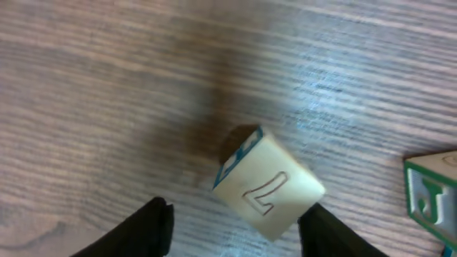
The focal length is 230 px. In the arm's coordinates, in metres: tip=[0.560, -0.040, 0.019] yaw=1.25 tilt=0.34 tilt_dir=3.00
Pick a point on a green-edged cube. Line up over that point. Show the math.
Green-edged cube: at (432, 196)
Going straight down, the gripper lands at: (230, 190)
Error right in the picture ~ 0.082 m
Error up in the picture ~ 0.008 m (as if seen from straight overhead; perspective puts the point's pixel below the landing spot)
Picture right, in the arm's axes = (cos(yaw), sin(yaw)) = (cos(1.25), sin(1.25)) = (0.315, 0.949)
Picture up, in the arm's axes = (-sin(yaw), cos(yaw)) = (-0.949, 0.315)
Move = error right * picture right + error up * picture up = 0.082 * (0.315, 0.949) + 0.008 * (-0.949, 0.315) = (0.018, 0.080) m
New position = tip + move = (0.560, -0.040) + (0.018, 0.080) = (0.578, 0.040) m
Length of the move = sqrt(0.018**2 + 0.080**2) = 0.082 m
Lined up before the move (within 0.02 m)? 0.082 >= 0.02, so no
